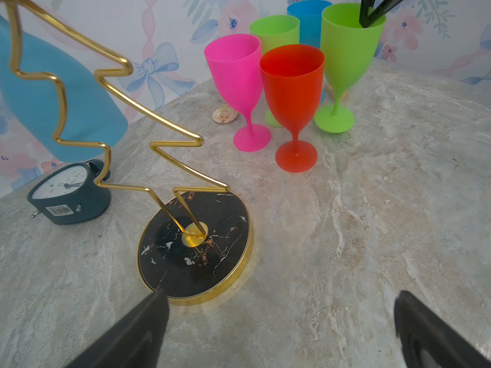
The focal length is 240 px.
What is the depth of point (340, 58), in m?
0.330
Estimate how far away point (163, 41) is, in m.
0.544
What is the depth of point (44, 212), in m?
0.349
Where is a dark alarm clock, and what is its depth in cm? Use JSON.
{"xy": [66, 197], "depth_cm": 33.8}
